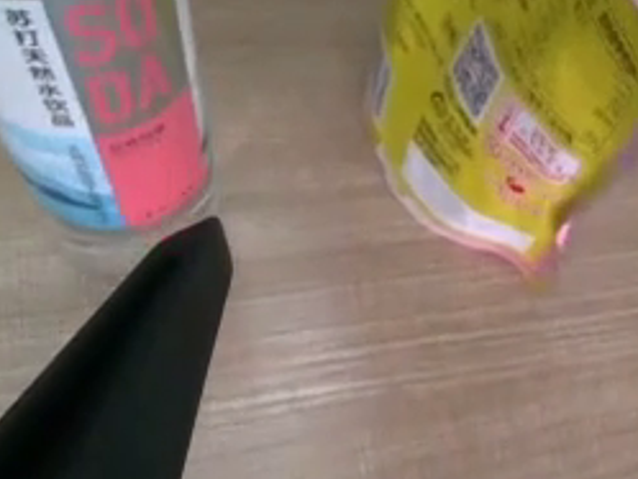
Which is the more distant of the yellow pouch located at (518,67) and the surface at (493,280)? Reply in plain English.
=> The surface at (493,280) is farther.
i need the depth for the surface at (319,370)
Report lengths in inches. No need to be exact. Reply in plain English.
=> Approximately 12 in.
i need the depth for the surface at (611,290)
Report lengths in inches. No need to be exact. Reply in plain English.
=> Maybe 13 in.
